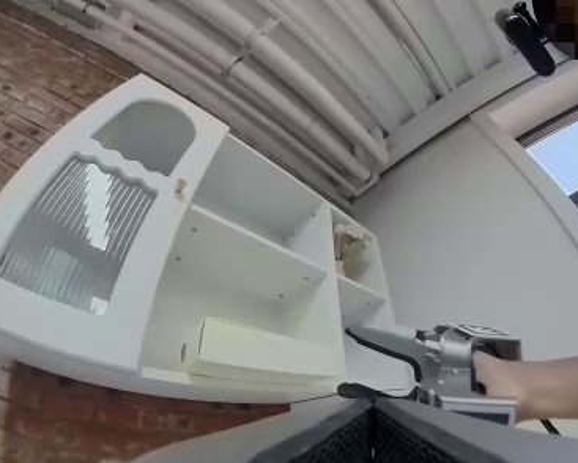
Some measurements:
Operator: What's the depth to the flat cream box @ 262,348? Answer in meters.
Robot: Somewhere near 0.345 meters.
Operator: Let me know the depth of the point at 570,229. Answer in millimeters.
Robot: About 541 millimeters from the camera.
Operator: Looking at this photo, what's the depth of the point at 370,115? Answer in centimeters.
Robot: About 169.3 centimeters from the camera.
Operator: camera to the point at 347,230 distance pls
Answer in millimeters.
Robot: Around 917 millimeters.
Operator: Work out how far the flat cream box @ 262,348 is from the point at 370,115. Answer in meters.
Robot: They're about 1.831 meters apart.
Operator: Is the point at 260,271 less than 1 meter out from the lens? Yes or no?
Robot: yes
